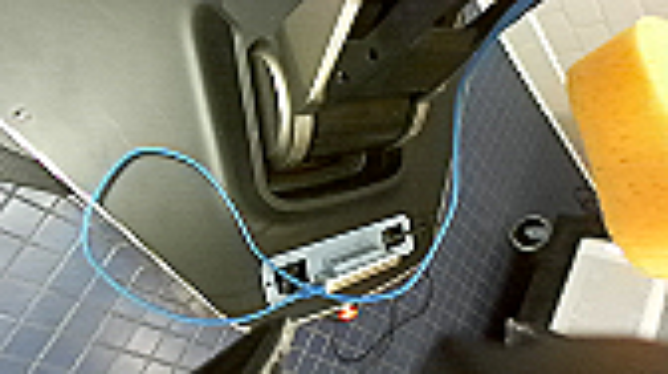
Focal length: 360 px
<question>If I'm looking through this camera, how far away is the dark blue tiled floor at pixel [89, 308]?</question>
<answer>0.583m</answer>
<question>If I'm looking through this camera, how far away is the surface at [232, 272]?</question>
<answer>0.369m</answer>
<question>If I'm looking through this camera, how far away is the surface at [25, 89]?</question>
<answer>0.281m</answer>
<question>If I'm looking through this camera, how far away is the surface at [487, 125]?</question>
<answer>1.164m</answer>
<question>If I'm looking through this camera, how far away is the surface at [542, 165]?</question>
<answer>1.371m</answer>
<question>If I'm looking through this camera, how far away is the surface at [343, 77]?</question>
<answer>0.301m</answer>
